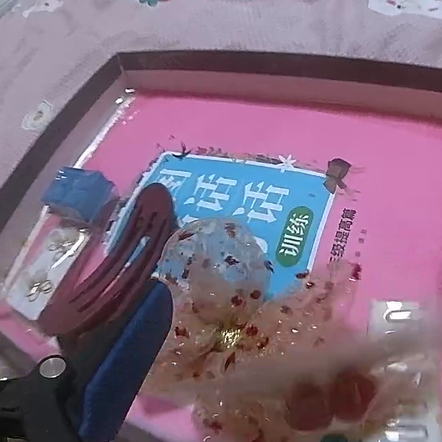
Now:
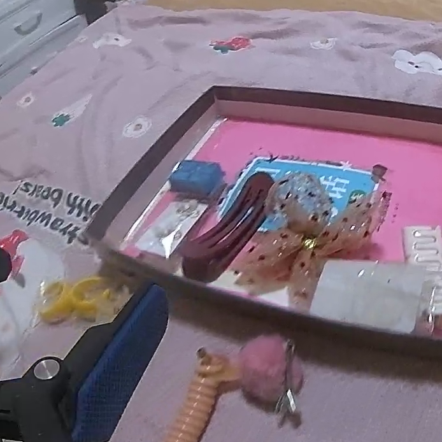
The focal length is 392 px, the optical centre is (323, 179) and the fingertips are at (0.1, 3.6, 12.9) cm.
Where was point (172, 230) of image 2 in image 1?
[43, 277]
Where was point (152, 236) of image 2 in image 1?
[23, 285]
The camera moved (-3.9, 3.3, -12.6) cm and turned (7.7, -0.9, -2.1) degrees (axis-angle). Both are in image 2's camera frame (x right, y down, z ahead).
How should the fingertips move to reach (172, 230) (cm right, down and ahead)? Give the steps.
Match in image 1: (43, 277)
Lens distortion: too large to triangulate
Depth by eye ≈ 29.7 cm
Right of the camera ≈ -12.1 cm
Down from the camera ≈ 4.1 cm
From the fingertips = (right, down, depth) − fingertips = (-12.1, 4.1, 29.7) − (0.1, 3.6, 12.9) = (-12.2, 0.5, 16.8) cm
Between the fingers? no
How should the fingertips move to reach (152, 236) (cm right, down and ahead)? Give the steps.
Match in image 1: (23, 285)
Lens distortion: too large to triangulate
Depth by eye ≈ 29.6 cm
Right of the camera ≈ -13.9 cm
Down from the camera ≈ 4.7 cm
From the fingertips = (right, down, depth) − fingertips = (-13.9, 4.7, 29.6) − (0.1, 3.6, 12.9) = (-14.0, 1.1, 16.7) cm
Between the fingers? no
